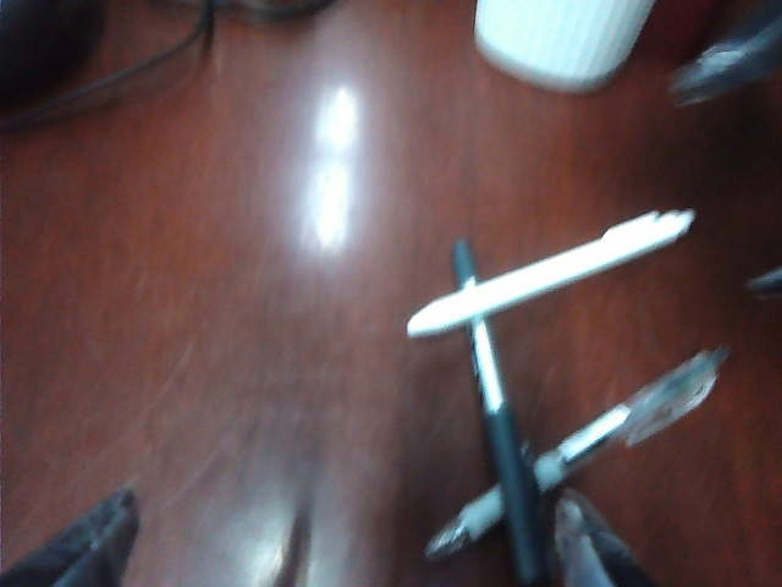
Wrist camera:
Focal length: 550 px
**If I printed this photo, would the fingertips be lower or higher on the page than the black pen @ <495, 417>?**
The fingertips are lower in the photo.

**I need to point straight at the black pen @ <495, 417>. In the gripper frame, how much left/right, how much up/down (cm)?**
Move 4.3 cm right and 5.8 cm down.

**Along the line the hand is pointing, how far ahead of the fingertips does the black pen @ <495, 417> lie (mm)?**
It's 91 mm.

